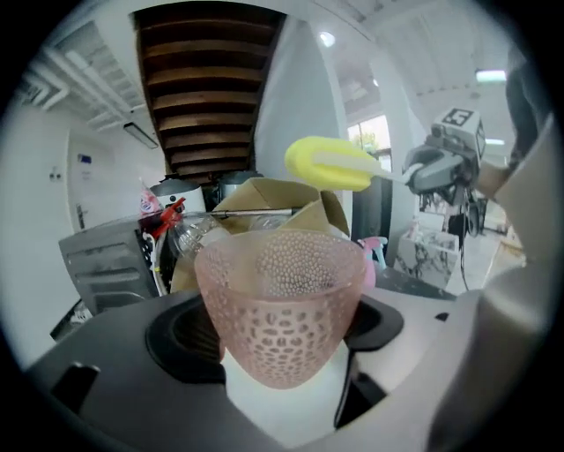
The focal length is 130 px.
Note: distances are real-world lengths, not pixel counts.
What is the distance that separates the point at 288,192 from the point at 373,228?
931mm

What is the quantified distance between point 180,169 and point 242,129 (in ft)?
3.79

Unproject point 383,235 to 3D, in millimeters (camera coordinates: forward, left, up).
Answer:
(1281, -1182, -151)

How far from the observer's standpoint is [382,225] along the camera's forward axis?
1202mm

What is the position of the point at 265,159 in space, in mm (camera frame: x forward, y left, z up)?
(1776, 200, 890)

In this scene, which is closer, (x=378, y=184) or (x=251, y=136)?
(x=378, y=184)

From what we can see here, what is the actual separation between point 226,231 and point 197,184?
0.81 m

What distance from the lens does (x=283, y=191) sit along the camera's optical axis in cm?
57.1

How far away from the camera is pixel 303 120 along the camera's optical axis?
905 mm

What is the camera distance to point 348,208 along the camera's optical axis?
2.567 feet

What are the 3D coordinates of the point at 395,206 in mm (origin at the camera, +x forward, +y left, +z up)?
(1133, -1214, 167)

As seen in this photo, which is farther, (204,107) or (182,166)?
(182,166)

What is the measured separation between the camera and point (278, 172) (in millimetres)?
1471

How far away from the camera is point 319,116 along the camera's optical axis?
75.0 cm

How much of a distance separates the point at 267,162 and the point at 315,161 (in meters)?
1.83

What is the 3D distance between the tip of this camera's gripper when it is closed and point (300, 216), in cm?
24.6

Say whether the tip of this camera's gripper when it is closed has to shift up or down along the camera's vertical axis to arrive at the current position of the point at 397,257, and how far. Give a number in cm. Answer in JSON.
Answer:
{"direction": "down", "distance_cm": 24.3}

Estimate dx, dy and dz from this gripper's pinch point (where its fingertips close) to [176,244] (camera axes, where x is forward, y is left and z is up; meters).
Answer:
(0.328, 0.409, -0.033)

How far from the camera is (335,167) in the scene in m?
0.10

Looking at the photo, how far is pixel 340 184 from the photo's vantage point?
111mm

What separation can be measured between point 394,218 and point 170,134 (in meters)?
2.83

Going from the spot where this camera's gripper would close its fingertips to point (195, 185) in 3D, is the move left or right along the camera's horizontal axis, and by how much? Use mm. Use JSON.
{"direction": "left", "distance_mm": 774}

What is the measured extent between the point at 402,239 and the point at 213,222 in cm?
134.0

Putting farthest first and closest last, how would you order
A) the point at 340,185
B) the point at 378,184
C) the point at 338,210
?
the point at 378,184 > the point at 338,210 > the point at 340,185

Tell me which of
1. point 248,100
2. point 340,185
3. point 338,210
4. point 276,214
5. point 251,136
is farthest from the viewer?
point 251,136

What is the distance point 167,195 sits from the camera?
0.86m
